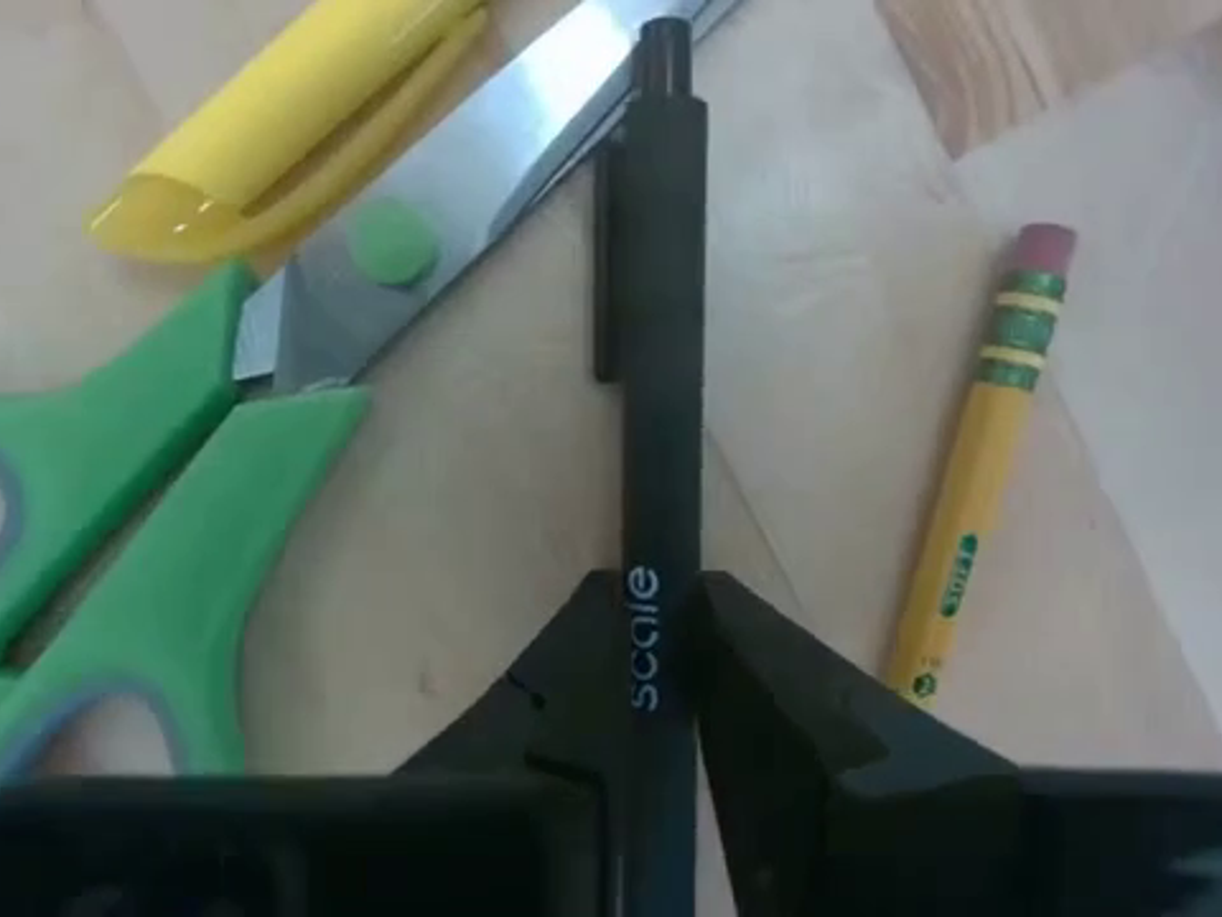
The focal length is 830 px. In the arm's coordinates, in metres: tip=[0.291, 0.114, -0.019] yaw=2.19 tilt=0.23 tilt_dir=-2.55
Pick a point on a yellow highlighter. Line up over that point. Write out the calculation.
Yellow highlighter: at (199, 207)
Where the gripper would land: (650, 601)
Offset right in the picture ≈ -0.054 m
Offset up in the picture ≈ 0.050 m
Picture right, in the arm's axes = (cos(yaw), sin(yaw)) = (cos(2.19), sin(2.19)) = (-0.580, 0.814)
Picture up, in the arm's axes = (-sin(yaw), cos(yaw)) = (-0.814, -0.580)
Move = offset right * picture right + offset up * picture up = -0.054 * (-0.580, 0.814) + 0.050 * (-0.814, -0.580) = (-0.009, -0.073) m
Target = tip + move = (0.291, 0.114) + (-0.009, -0.073) = (0.282, 0.041) m
Distance to move = sqrt((-0.009)^2 + (-0.073)^2) = 0.074 m
Lined up already (within 0.02 m)? 0.074 >= 0.02, so no
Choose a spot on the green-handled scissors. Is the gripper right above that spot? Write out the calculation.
Green-handled scissors: at (80, 447)
Where the gripper would land: (650, 601)
Offset right in the picture ≈ -0.070 m
Offset up in the picture ≈ 0.021 m
Picture right, in the arm's axes = (cos(yaw), sin(yaw)) = (cos(2.19), sin(2.19)) = (-0.580, 0.814)
Picture up, in the arm's axes = (-sin(yaw), cos(yaw)) = (-0.814, -0.580)
Move = offset right * picture right + offset up * picture up = -0.070 * (-0.580, 0.814) + 0.021 * (-0.814, -0.580) = (0.024, -0.069) m
Target = tip + move = (0.291, 0.114) + (0.024, -0.069) = (0.315, 0.045) m
Distance to move = sqrt(0.024^2 + (-0.069)^2) = 0.073 m
Lined up (within 0.02 m)? 0.073 >= 0.02, so no
